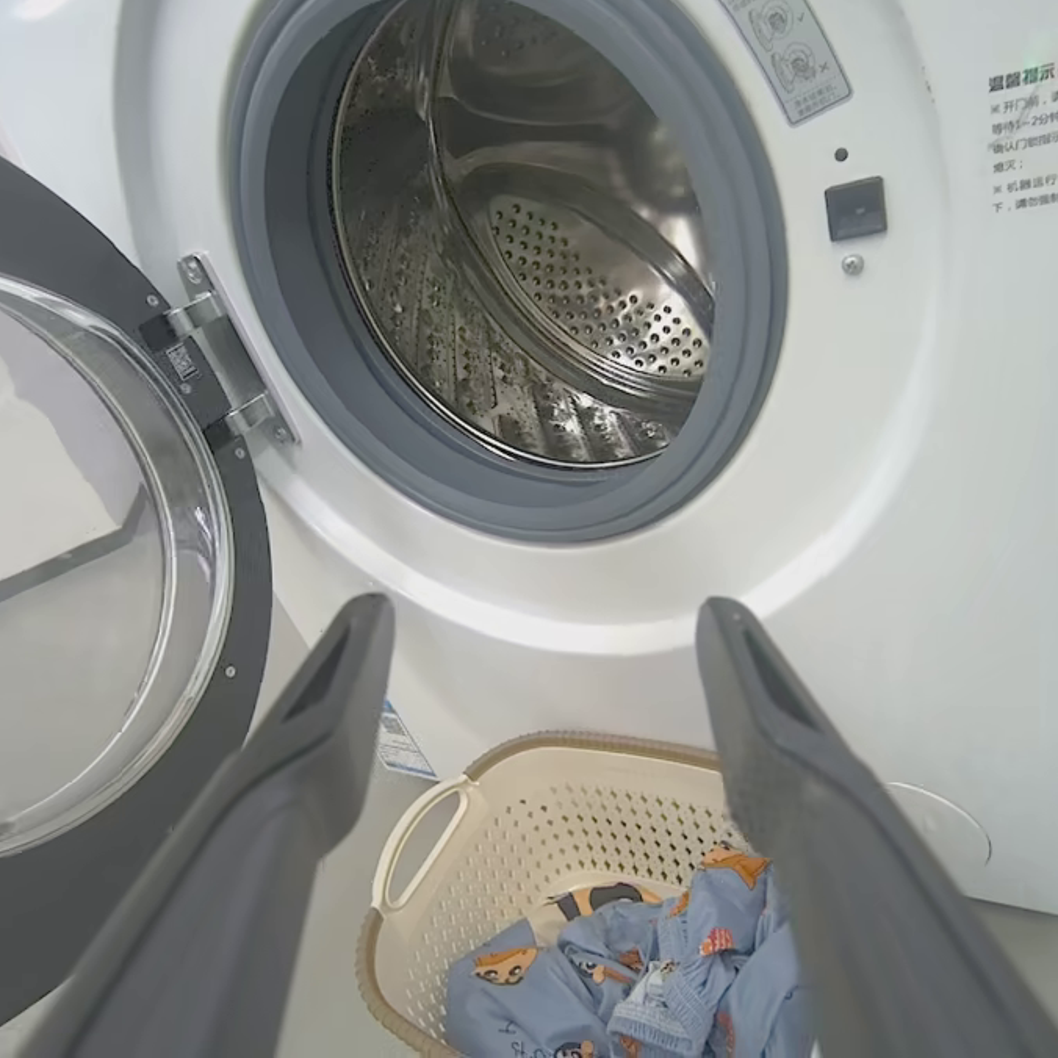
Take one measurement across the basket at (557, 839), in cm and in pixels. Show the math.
Actual span: about 24.3 cm
Edge pixels: (358, 981), (685, 748)
Span in the image = sqrt((685 - 358)^2 + (981 - 748)^2) = 402 px
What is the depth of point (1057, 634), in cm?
34.0
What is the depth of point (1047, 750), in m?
0.376
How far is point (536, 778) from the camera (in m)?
0.566
